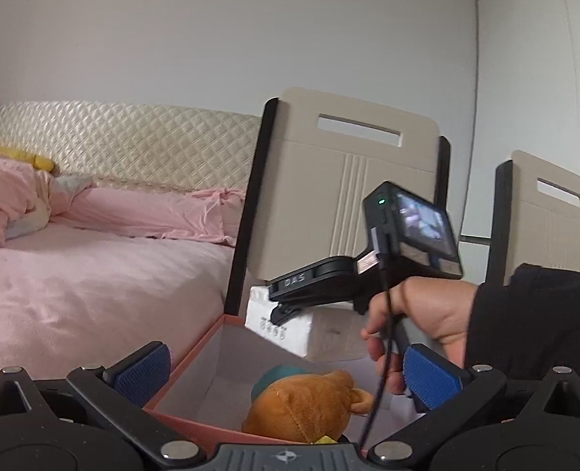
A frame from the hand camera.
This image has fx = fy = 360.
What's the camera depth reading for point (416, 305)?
24 centimeters
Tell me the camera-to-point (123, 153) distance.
130 centimeters
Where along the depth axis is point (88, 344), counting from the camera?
23 centimeters
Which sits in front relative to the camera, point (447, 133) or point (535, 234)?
point (535, 234)
